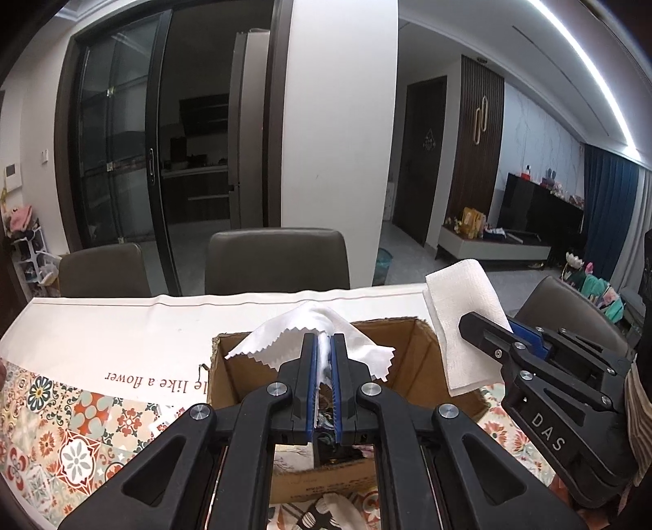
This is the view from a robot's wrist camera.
How far is the point at 170,362 from the open cardboard box at 424,367? Answer in centimetres.
40.2

Range to the open cardboard box at 424,367? Answer in centimetres.
26.9

Can you estimate how far the point at 362,269 is from the point at 321,129? Answer in centimetres.
88.2

